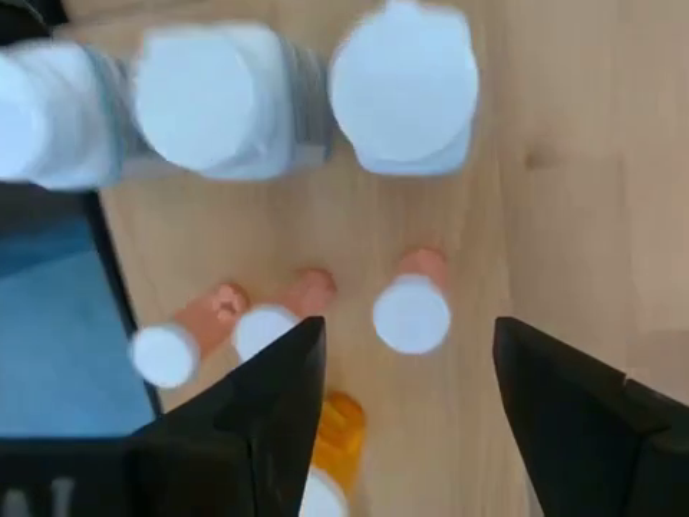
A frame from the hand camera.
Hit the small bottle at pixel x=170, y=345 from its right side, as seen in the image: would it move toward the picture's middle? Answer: No
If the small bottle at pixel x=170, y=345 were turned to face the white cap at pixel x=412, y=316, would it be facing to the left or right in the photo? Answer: Right
